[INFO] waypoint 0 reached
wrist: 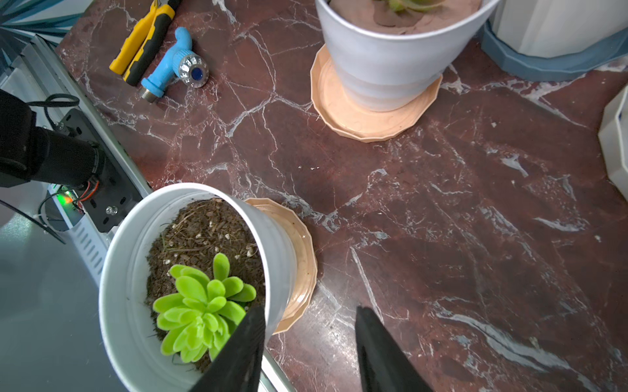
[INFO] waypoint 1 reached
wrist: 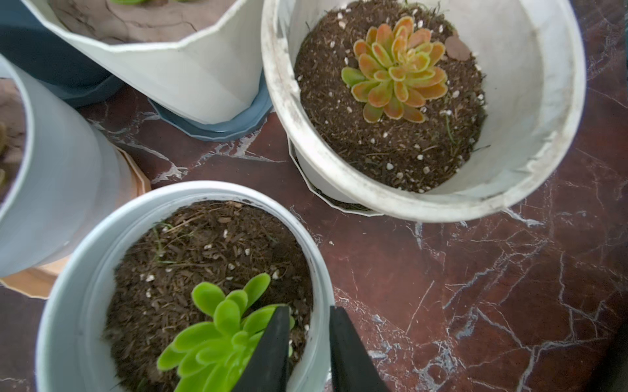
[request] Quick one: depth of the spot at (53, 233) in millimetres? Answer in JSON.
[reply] {"value_mm": 144}
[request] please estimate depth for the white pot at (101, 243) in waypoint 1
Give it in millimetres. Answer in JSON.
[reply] {"value_mm": 112}
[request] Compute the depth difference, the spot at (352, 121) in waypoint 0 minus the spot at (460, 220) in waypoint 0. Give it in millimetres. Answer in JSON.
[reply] {"value_mm": 35}
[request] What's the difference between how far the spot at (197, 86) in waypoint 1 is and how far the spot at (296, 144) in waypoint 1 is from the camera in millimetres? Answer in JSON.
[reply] {"value_mm": 51}
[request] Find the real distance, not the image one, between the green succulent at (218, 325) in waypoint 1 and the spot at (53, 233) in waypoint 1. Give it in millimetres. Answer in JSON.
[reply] {"value_mm": 132}
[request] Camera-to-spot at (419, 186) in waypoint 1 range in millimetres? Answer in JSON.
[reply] {"value_mm": 151}
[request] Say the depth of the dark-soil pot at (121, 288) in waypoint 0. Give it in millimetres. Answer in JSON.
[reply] {"value_mm": 162}
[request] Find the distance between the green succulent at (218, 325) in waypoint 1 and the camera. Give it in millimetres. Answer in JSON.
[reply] {"value_mm": 108}
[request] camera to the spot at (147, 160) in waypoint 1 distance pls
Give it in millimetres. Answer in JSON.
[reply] {"value_mm": 225}
